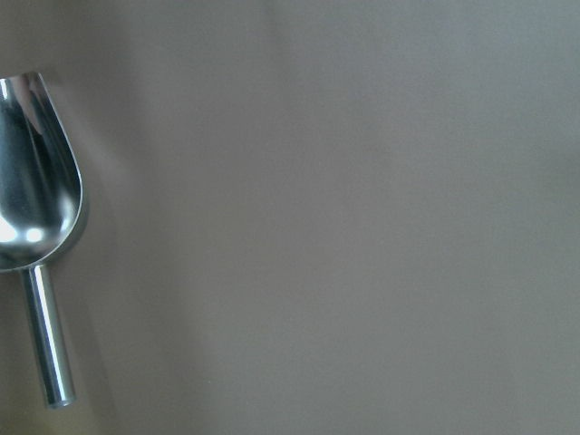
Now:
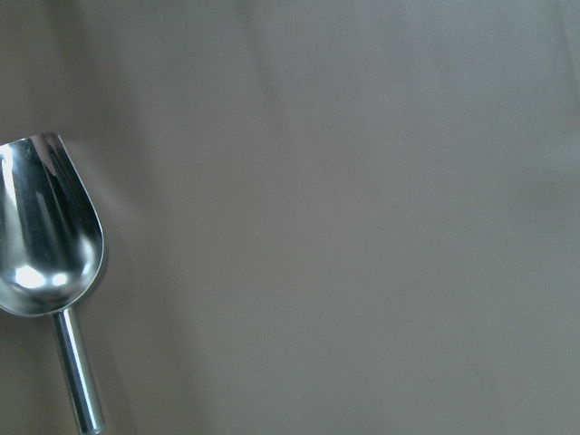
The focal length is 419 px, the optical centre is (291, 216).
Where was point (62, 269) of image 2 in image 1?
[37, 224]
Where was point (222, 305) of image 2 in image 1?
[212, 276]
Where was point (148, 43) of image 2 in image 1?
out of view
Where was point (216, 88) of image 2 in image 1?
[217, 36]
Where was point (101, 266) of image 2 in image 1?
[77, 221]
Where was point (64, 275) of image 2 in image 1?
[39, 231]
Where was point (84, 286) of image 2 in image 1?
[59, 242]
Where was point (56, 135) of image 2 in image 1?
[38, 75]
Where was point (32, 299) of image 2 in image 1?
[1, 254]
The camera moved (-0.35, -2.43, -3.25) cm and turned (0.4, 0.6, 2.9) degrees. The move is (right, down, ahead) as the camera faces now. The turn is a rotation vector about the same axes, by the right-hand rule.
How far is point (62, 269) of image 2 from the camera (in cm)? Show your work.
Match in image 1: (37, 224)
Lens distortion: small
Without the rotation = (37, 224) rotated by (-0.4, -0.6, -2.9) degrees = (32, 240)
Disparity in x = 32 - 62 = -30 px
Pixels from centre = 32 - 291 = -259 px
Depth = (focal length * move right - pixels from centre * move ahead) / disparity = (419 * (-0.35) - (-259) * (-3.25)) / (-30) = (-146.65 - 841.75) / (-30) = -988.4 / (-30) = 32.9 cm
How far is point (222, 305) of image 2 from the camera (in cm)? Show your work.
Match in image 1: (212, 276)
Lens distortion: small
Without the rotation = (212, 276) rotated by (-0.4, -0.6, -2.9) degrees = (211, 283)
Disparity in y = 283 - 305 = -22 px
Pixels from centre = 283 - 216 = 67 px
Depth = (focal length * move down - pixels from centre * move ahead) / disparity = (419 * (-2.43) - 67 * (-3.25)) / (-22) = (-1018.17 - (-217.75)) / (-22) = -800.42 / (-22) = 36.4 cm
